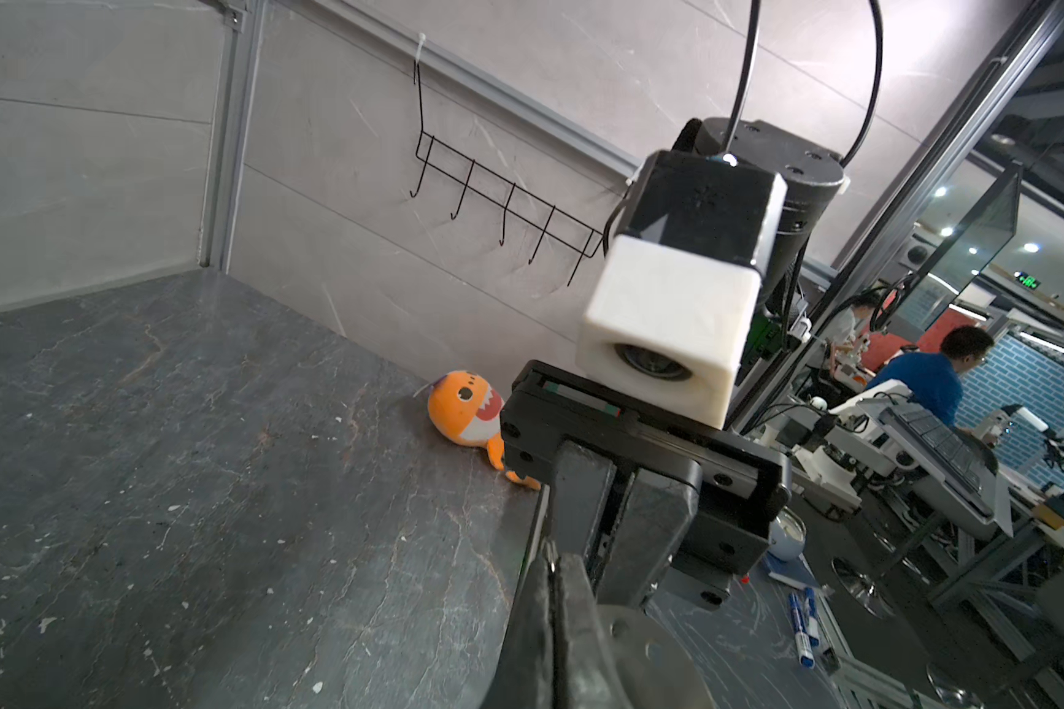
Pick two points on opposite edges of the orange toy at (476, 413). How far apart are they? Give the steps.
Real size: about 9.7 cm
Opposite edges: (458, 443), (493, 388)
Apparent size = sqrt((493 - 458)^2 + (443 - 388)^2) = 65 px
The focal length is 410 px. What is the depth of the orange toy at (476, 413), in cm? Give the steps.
Depth = focal length * real size / apparent size = 410 * 9.7 / 65 = 61.2 cm
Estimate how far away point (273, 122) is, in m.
0.71
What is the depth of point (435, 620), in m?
0.44
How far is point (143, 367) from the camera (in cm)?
52.8
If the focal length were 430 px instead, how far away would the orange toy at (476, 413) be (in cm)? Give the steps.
Depth = focal length * real size / apparent size = 430 * 9.7 / 65 = 64.2 cm
